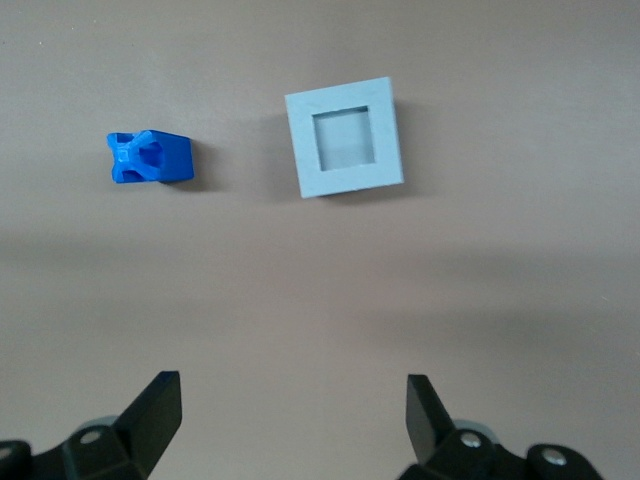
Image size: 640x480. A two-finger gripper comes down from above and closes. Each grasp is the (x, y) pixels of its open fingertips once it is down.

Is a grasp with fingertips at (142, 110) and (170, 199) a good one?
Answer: Yes

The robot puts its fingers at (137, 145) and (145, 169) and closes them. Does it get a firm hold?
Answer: No

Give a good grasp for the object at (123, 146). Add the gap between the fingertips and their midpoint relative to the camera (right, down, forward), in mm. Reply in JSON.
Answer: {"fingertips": [[134, 200], [157, 113]], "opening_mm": 87, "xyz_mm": [-173, -80, 370]}

